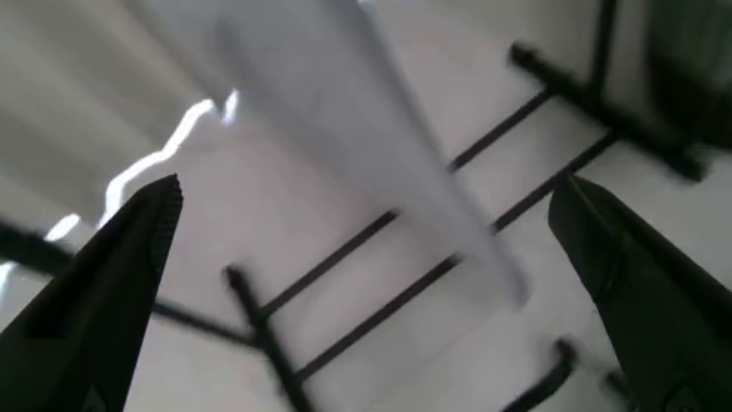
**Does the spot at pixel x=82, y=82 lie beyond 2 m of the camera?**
No.

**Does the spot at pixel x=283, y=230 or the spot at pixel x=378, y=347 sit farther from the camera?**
The spot at pixel x=283, y=230 is the farther one.

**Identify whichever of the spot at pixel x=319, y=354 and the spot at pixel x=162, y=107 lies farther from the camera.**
The spot at pixel x=162, y=107 is the farther one.

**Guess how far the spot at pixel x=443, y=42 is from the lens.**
Its depth is about 1.055 m.

